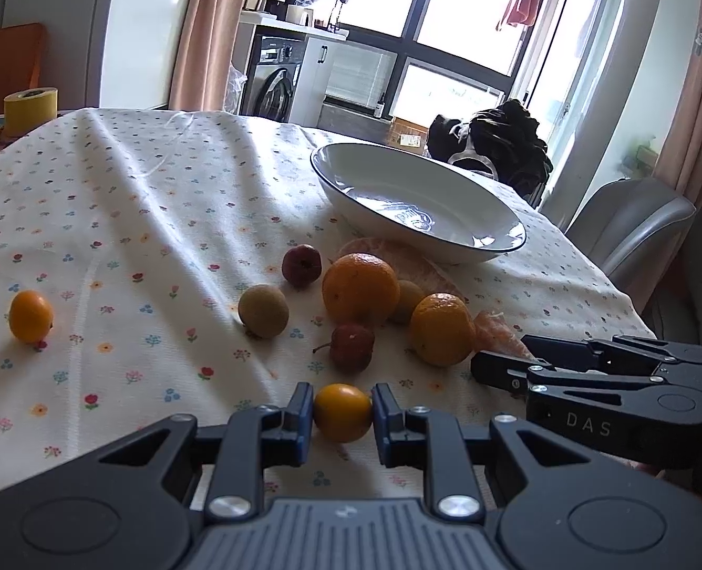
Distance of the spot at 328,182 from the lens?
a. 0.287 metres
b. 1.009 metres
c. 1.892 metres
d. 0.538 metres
a
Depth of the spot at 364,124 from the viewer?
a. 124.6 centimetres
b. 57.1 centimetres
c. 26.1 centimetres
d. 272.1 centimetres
d
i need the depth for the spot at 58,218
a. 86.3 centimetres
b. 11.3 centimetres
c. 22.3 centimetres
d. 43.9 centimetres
c
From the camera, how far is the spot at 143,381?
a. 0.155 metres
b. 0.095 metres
a
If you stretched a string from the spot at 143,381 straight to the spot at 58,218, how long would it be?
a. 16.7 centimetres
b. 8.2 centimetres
a
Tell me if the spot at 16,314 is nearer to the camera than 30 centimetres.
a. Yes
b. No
a
